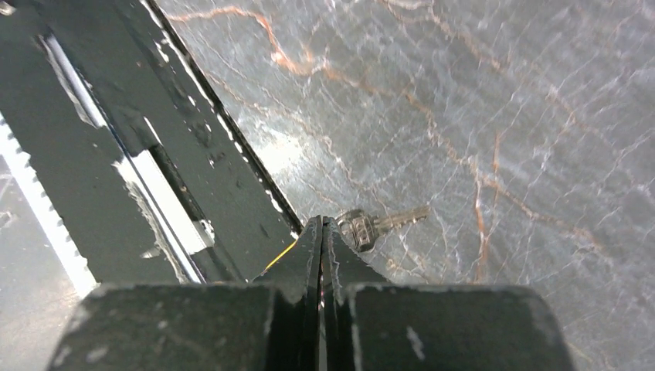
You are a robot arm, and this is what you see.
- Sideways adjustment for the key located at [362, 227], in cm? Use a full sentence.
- For the fingers to line up with the key located at [362, 227], the hand should shift 2.2cm right.
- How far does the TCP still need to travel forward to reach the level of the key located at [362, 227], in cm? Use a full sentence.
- The along-axis distance from the fingertips to the key located at [362, 227] works out to 1.8cm.
